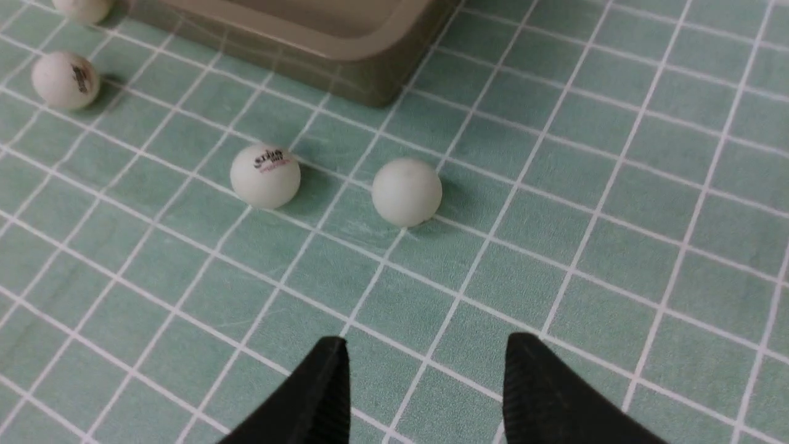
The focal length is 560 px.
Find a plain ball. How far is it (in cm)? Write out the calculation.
Pixel: (407, 182)
Opposite edges: (375, 207), (437, 176)
Span in pixels = √((437 − 375)² + (207 − 176)²) = 69 px
Real span ≈ 3.9 cm
Distance from the camera = focal length × real span ÷ span in pixels = 560 × 3.9 ÷ 69 = 31.7 cm
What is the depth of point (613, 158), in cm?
33.8
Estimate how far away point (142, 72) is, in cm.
41.4
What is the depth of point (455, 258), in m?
0.318
